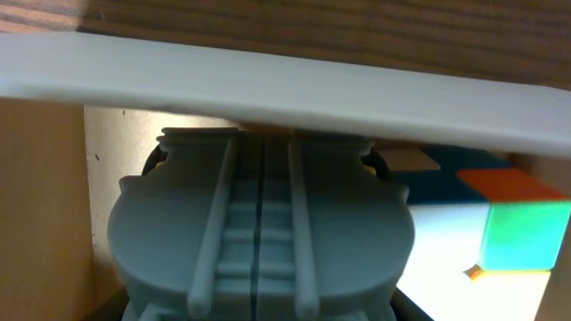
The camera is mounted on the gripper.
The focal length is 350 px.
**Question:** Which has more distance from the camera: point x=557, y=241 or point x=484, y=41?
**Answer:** I think point x=484, y=41.

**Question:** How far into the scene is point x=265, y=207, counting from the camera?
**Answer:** Somewhere near 3.0 inches.

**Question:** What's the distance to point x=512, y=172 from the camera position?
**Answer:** The camera is 5.0 inches from point x=512, y=172.

